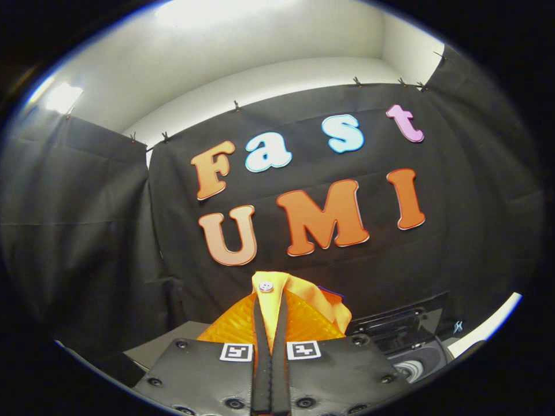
viewer distance to the surface at column 270, row 76: 1254 millimeters.
viewer distance to the surface at column 282, row 123: 983 millimeters.
viewer distance to the surface at column 222, row 177: 1002 millimeters.
viewer distance to the surface at column 193, row 112: 1393 millimeters.
viewer distance to the surface at column 298, row 178: 903 millimeters.
viewer distance to the surface at column 407, row 170: 774 millimeters.
